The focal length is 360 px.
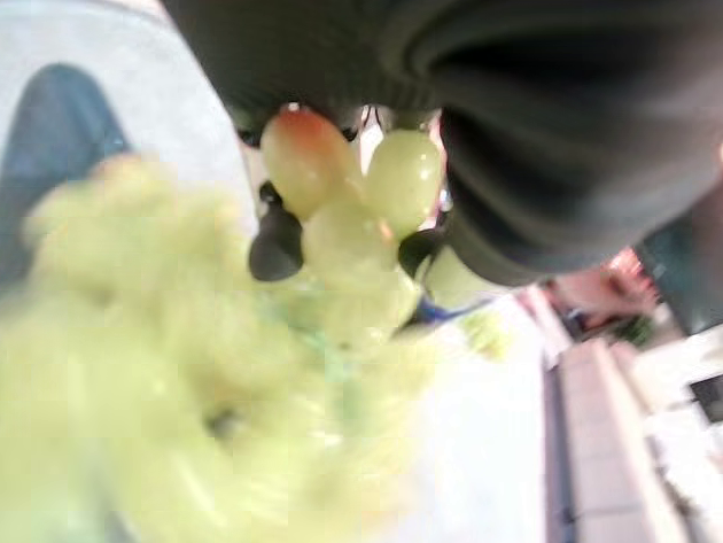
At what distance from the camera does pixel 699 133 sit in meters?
0.041

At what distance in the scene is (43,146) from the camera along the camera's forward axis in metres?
0.257

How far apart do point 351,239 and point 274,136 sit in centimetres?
3.4

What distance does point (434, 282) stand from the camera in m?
0.099

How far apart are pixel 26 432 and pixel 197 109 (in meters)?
0.337

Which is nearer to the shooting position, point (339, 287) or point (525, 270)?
point (525, 270)

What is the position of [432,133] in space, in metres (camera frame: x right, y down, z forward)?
(0.019, -0.038, 0.101)

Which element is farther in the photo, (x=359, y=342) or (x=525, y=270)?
(x=359, y=342)

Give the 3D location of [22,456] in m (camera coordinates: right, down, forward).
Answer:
(-0.132, 0.072, 0.138)

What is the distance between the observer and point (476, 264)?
0.253ft

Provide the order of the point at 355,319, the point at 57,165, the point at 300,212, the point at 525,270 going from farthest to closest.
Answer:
the point at 57,165
the point at 355,319
the point at 300,212
the point at 525,270

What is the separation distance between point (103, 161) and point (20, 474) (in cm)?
22.9

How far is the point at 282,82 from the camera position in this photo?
0.076 metres

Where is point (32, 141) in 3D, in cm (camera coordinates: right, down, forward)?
(-22.3, -8.8, 25.4)

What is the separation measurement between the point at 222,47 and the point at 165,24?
1.470 feet

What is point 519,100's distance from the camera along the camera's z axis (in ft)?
0.151

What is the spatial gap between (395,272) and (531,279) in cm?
5.3

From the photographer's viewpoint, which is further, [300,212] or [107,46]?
[107,46]

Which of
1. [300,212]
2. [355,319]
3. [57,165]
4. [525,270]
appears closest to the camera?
[525,270]

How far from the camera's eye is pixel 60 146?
0.869ft

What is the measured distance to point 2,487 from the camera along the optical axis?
131mm

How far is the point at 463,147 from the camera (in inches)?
2.42
